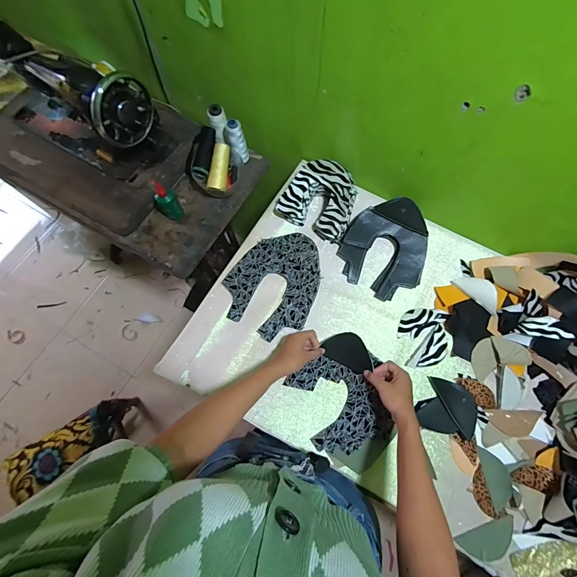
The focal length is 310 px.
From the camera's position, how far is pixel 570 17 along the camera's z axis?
0.335 m

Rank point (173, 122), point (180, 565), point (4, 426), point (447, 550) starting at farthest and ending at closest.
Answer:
point (4, 426), point (173, 122), point (447, 550), point (180, 565)

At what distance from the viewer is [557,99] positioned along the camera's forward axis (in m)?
0.403

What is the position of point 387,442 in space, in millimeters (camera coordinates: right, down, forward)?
(193, 298, 580)

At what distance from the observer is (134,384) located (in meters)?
1.346

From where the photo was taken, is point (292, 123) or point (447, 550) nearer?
point (447, 550)

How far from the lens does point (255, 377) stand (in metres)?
0.504

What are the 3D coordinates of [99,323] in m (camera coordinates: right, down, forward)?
(-0.849, 0.160, 1.452)

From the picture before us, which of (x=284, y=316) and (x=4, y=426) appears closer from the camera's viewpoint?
(x=284, y=316)

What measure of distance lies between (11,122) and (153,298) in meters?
0.796

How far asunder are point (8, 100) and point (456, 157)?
1129 millimetres

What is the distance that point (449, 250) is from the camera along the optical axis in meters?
0.707

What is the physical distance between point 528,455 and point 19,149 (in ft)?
4.378

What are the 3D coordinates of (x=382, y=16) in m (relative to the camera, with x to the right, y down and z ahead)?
(0.139, -0.395, 0.441)

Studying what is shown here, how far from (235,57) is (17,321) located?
57.08 inches

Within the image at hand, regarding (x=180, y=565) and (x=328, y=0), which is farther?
(x=328, y=0)

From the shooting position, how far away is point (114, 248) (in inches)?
58.48

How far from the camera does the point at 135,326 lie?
1.435 m

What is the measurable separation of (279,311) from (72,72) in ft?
1.971

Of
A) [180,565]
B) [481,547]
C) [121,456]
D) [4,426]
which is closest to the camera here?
[180,565]

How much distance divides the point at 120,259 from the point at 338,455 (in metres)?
1.397

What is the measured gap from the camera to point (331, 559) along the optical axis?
0.240 metres

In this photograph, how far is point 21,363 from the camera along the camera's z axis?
1.361 meters
